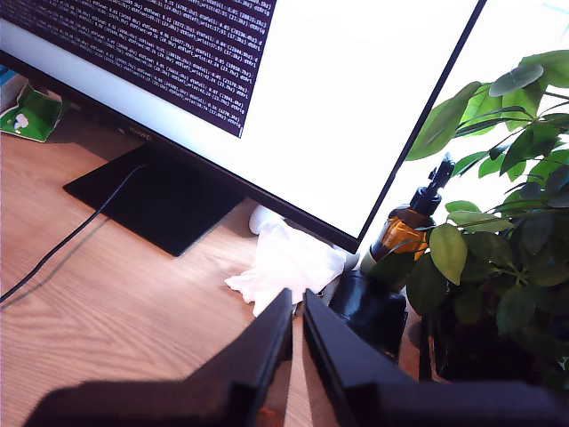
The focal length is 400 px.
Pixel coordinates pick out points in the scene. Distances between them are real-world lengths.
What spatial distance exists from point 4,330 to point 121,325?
101 mm

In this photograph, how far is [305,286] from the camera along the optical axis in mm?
462

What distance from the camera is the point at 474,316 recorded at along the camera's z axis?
1.307 ft

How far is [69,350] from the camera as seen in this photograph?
37.7 centimetres

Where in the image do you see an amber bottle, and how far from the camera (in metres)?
[404,227], 0.487 metres

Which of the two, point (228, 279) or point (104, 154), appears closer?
point (228, 279)

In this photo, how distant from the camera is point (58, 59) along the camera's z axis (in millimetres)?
482

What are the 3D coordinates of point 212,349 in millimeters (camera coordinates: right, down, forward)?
(-79, 140, 418)

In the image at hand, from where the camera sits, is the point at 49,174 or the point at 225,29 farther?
the point at 49,174

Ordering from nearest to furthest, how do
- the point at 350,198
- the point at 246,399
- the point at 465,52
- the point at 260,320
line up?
the point at 246,399, the point at 260,320, the point at 465,52, the point at 350,198

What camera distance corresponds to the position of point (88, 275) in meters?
0.45

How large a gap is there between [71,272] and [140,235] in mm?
91

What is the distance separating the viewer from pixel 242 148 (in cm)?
42.2

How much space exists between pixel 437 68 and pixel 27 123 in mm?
578

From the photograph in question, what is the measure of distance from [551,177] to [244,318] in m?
0.34

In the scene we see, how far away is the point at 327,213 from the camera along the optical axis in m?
0.41

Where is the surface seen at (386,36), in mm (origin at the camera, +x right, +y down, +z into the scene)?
(76, -140, 322)

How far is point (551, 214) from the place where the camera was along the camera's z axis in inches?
12.99
